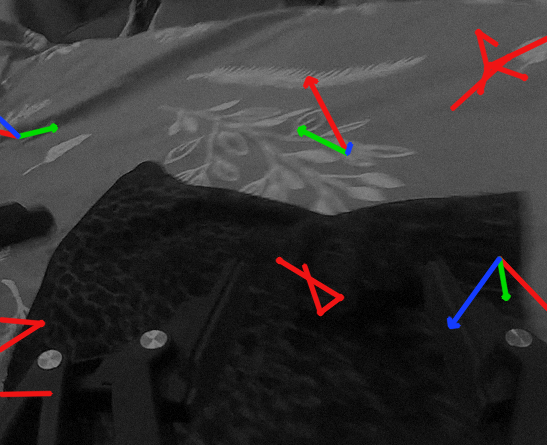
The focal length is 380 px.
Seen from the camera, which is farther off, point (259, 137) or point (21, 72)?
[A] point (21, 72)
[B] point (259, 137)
[A] point (21, 72)
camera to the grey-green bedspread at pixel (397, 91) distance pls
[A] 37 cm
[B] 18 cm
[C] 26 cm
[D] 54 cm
[A] 37 cm
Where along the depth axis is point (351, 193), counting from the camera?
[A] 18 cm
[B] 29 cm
[B] 29 cm
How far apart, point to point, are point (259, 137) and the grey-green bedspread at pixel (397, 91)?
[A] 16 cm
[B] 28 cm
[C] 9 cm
[A] 16 cm
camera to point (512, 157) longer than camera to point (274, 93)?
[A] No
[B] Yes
[A] No
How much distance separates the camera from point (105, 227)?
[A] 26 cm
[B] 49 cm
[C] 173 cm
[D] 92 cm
[A] 26 cm
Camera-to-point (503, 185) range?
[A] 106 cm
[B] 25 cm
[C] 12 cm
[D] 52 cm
[B] 25 cm
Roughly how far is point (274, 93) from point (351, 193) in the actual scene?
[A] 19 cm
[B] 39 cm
[A] 19 cm
